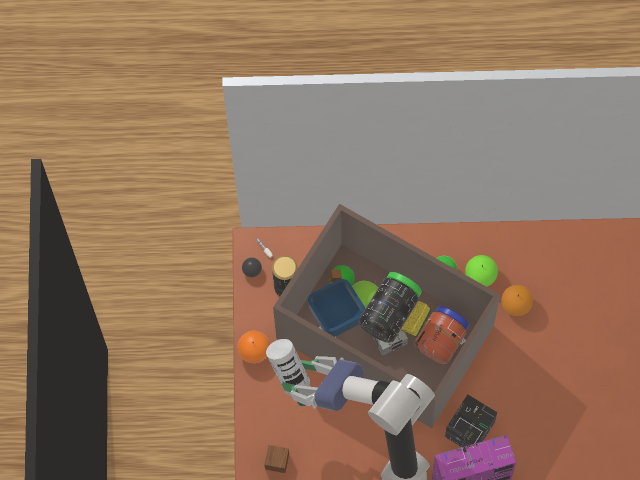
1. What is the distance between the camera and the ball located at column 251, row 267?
Maybe 4.94 m.
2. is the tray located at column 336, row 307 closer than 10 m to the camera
yes
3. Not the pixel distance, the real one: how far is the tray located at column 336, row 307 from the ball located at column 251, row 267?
Close to 0.21 m.
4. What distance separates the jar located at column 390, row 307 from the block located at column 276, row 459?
I'd say 0.40 m.
